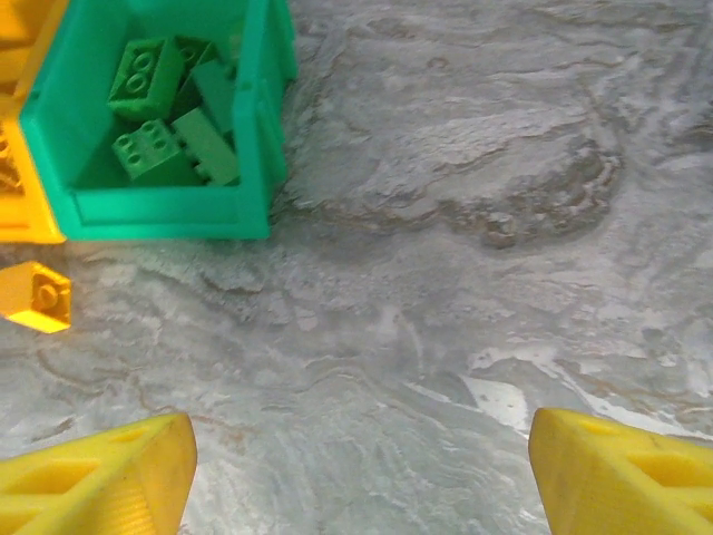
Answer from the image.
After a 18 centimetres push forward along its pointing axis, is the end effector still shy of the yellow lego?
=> no
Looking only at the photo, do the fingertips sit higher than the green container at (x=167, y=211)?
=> no
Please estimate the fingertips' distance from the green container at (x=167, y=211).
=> 19.0 centimetres
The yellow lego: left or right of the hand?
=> left
